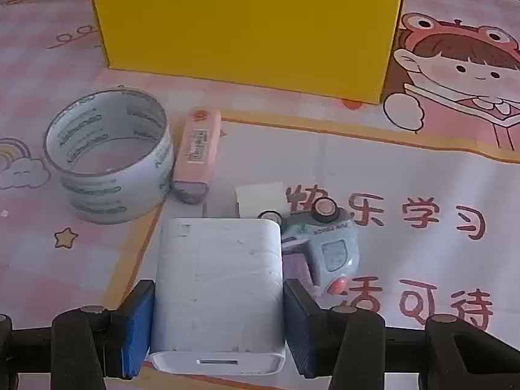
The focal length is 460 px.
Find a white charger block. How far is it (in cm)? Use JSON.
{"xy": [219, 282], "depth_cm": 13.0}
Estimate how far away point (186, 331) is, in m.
0.12
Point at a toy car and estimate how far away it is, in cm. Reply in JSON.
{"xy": [323, 245], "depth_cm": 22.0}
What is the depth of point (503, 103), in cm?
34.0
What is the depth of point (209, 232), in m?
0.14
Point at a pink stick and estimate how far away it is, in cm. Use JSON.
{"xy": [198, 154], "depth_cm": 29.6}
